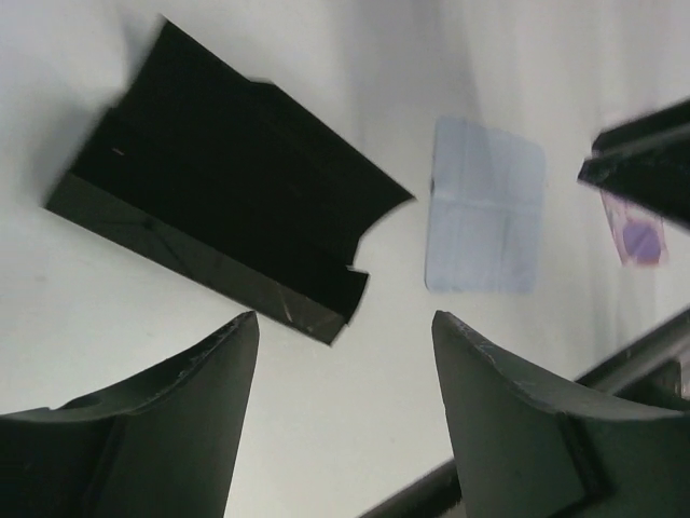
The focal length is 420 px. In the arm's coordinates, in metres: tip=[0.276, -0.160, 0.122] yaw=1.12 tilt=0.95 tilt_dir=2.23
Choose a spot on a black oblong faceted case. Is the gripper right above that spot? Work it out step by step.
Black oblong faceted case: pixel (207, 173)
Going straight down, the gripper lands at: (261, 287)
Gap right in the picture: about -0.022 m
Gap up in the picture: about 0.061 m
Picture right, in the arm's axes = (cos(yaw), sin(yaw)) = (cos(1.12), sin(1.12)) = (0.436, 0.900)
Picture up, in the arm's axes = (-sin(yaw), cos(yaw)) = (-0.900, 0.436)
Move = gap right * picture right + gap up * picture up = -0.022 * (0.436, 0.900) + 0.061 * (-0.900, 0.436) = (-0.064, 0.007) m
New position = tip + move = (0.276, -0.160) + (-0.064, 0.007) = (0.212, -0.153) m
Distance to move = sqrt((-0.064)^2 + 0.007^2) = 0.064 m
Lined up (within 0.02 m)? 0.064 >= 0.02, so no
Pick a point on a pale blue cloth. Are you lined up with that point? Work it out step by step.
Pale blue cloth: pixel (487, 191)
Going straight down, the gripper lands at: (261, 287)
Gap right in the picture: about 0.208 m
Gap up in the picture: about 0.061 m
Picture right, in the arm's axes = (cos(yaw), sin(yaw)) = (cos(1.12), sin(1.12)) = (0.436, 0.900)
Picture up, in the arm's axes = (-sin(yaw), cos(yaw)) = (-0.900, 0.436)
Move = gap right * picture right + gap up * picture up = 0.208 * (0.436, 0.900) + 0.061 * (-0.900, 0.436) = (0.036, 0.214) m
New position = tip + move = (0.276, -0.160) + (0.036, 0.214) = (0.312, 0.054) m
Distance to move = sqrt(0.036^2 + 0.214^2) = 0.217 m
Lined up (within 0.02 m)? 0.217 >= 0.02, so no
